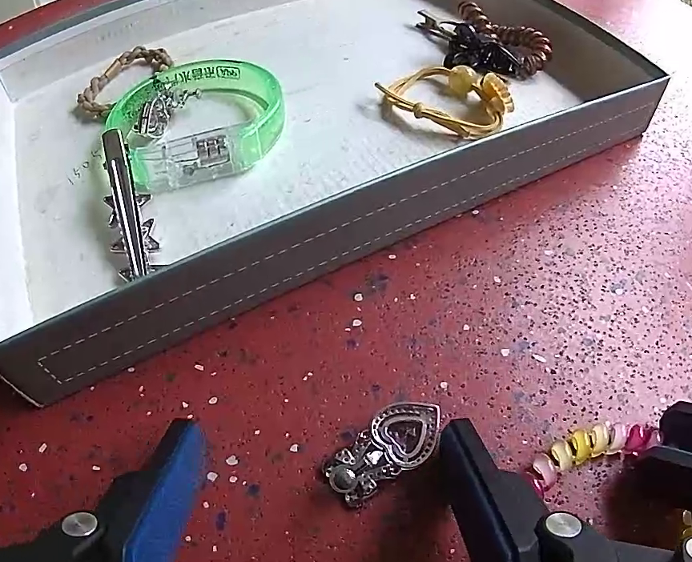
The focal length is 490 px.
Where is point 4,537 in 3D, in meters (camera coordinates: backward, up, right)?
(-0.103, -0.073, -0.098)

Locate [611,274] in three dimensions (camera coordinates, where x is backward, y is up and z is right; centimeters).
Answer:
(-16.0, 0.3, 9.6)

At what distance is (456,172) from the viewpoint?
0.482ft

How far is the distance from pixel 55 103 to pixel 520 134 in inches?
8.88

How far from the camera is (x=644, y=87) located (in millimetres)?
175

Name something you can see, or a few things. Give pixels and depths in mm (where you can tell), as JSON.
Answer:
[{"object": "silver hair clip", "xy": [128, 210], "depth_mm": 150}, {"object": "brown coil tie", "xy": [516, 42]}, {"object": "grey tray", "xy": [315, 245], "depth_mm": 138}, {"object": "braided beige bracelet", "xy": [124, 74]}, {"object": "yellow cord", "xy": [444, 98]}, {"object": "green bangle", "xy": [196, 114]}]

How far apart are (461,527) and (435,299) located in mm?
75

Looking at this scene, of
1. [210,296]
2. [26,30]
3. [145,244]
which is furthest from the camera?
[26,30]

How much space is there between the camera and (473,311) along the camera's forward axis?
0.15m

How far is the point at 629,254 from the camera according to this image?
165mm

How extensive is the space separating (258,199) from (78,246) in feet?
0.22

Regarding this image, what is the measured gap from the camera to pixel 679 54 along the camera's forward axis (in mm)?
285

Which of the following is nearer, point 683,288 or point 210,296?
point 210,296

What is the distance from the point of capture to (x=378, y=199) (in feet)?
0.45

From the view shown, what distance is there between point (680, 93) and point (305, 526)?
1.047 ft

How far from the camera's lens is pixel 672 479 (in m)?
0.10

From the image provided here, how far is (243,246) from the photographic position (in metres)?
0.12

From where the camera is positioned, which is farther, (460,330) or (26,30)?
(26,30)
